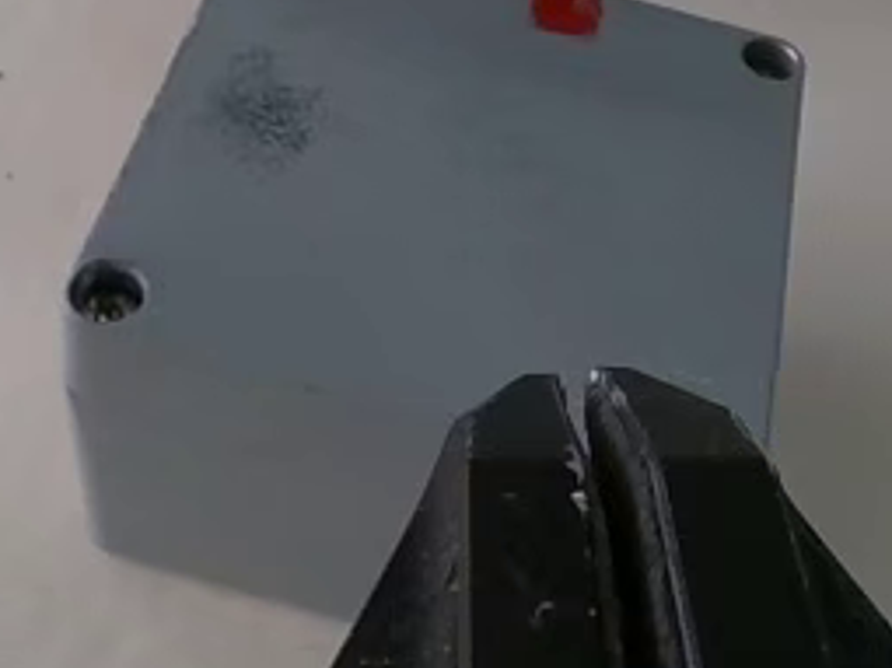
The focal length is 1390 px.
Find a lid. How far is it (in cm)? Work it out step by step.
Position in the image: (459, 159)
Endpoints: (151, 112), (783, 282)
Span in pixels = sqrt((783 - 151)^2 + (282 - 112)^2) = 654 px
Physical span ≈ 7.8 cm
Depth = focal length * physical span / span in pixels = 1390 * 7.8 / 654 = 16.6 cm
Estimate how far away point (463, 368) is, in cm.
15.1
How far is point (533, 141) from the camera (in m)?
0.17
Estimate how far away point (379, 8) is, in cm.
18.0
